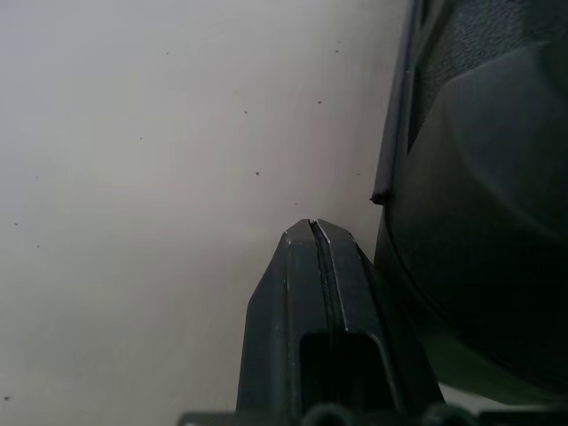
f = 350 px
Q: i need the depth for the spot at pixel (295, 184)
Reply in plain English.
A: I'd estimate 0.110 meters.
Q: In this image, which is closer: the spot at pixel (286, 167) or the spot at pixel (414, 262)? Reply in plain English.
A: The spot at pixel (414, 262) is closest.
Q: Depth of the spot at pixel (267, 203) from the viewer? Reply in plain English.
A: It's roughly 0.108 meters from the lens.
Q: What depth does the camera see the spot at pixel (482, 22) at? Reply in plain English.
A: Close to 0.071 meters.
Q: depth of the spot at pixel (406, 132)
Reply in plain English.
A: I'd say 0.079 meters.
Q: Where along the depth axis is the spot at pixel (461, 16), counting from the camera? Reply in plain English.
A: About 0.076 meters from the camera.
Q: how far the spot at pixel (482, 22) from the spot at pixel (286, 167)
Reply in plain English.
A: Estimated: 0.063 meters.
